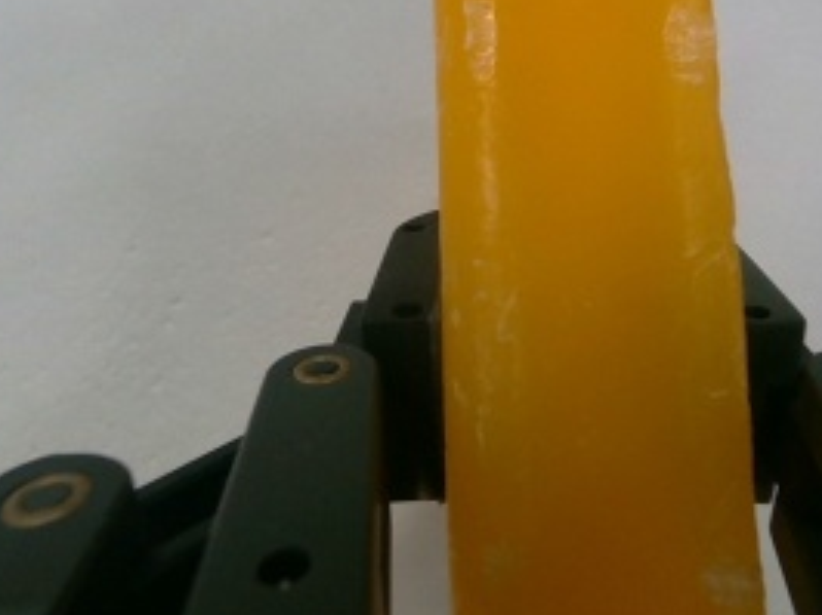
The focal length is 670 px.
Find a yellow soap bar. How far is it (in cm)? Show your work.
Pixel: (594, 350)
Opposite edges: (443, 292), (736, 277)
Span in pixels = √((736 - 443)² + (292 - 277)²) = 293 px
Real span ≈ 3.3 cm
Distance from the camera = focal length · real span / span in pixels = 670 · 3.3 / 293 = 7.5 cm
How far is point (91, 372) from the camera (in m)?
0.141
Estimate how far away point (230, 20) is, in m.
0.156
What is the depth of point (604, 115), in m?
0.076
